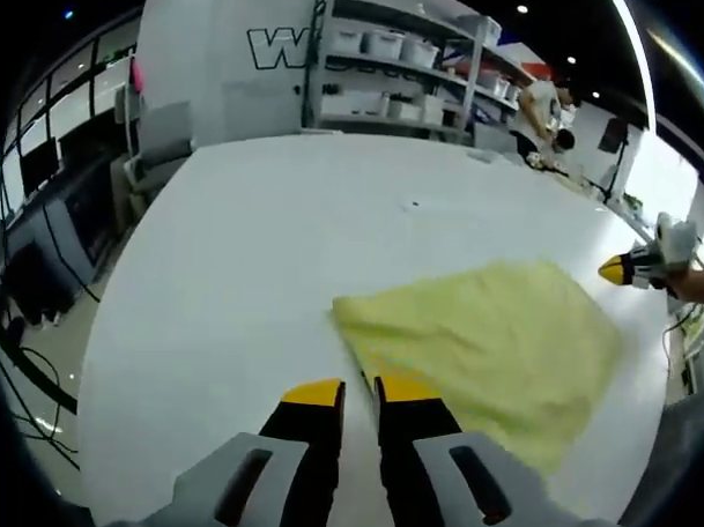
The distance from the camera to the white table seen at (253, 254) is 27 cm.
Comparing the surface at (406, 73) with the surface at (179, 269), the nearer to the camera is the surface at (179, 269).
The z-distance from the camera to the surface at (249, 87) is 97 cm.
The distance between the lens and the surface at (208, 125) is 159 cm.
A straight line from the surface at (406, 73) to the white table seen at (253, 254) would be 281 cm long.
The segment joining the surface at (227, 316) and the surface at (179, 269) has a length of 10 cm.
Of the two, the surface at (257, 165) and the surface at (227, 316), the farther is the surface at (257, 165).
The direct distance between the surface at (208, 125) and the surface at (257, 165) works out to 175 cm.
